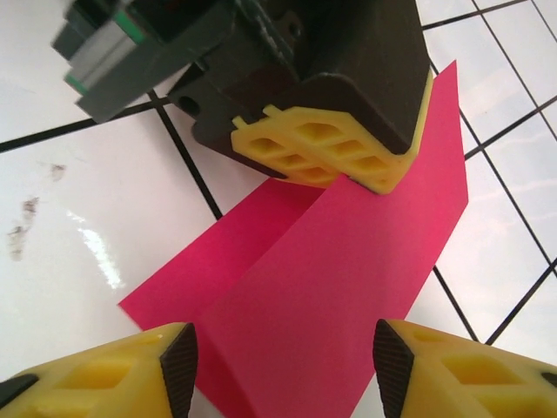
Input: How far should the end effector advance along its axis to be level with the red paper seen at (285, 330) (metres)? Leave out the unit.
Output: 0.005
